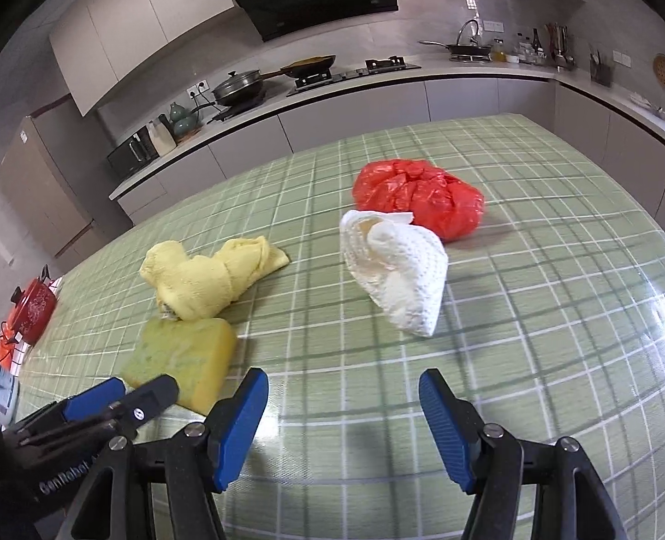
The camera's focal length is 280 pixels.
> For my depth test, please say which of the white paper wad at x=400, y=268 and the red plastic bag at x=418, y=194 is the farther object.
The red plastic bag.
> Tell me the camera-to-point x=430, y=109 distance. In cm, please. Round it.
Roughly 125 cm.
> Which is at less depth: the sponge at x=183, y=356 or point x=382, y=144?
The sponge at x=183, y=356.
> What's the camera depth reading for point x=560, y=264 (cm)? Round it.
Roughly 15 cm.
